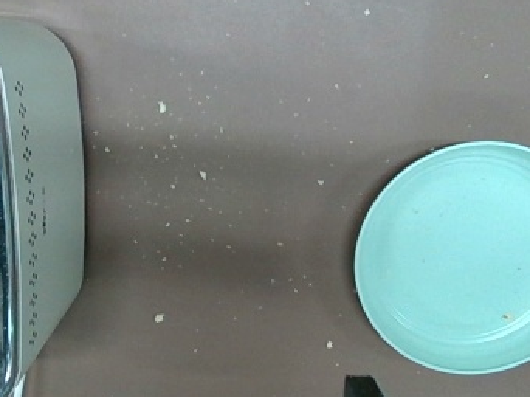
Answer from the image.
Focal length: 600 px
(1) whats the distance to the toaster at (39, 203) from the gripper fingers
Solution: 23.8 centimetres.
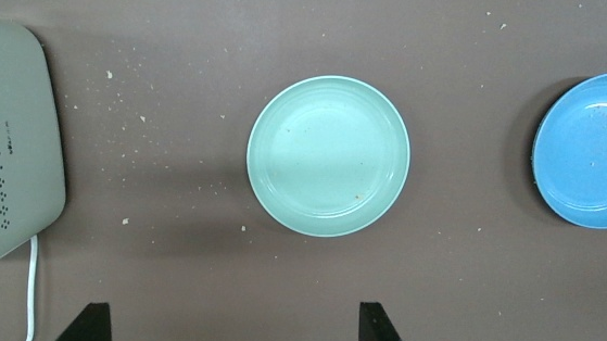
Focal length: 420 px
(2) whats the distance to the pale green plate at (327, 155) from the gripper fingers
Solution: 37.9 centimetres.
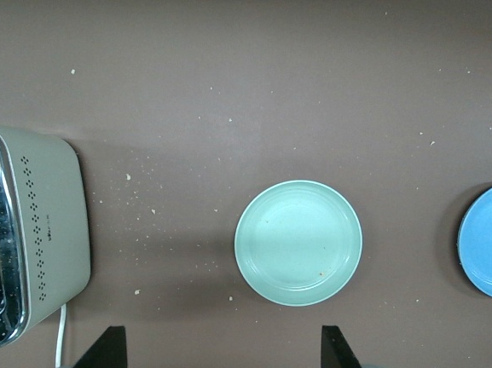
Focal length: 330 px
(3) whats the distance to the green plate at (298, 242) from the gripper fingers
Solution: 37.6 centimetres.
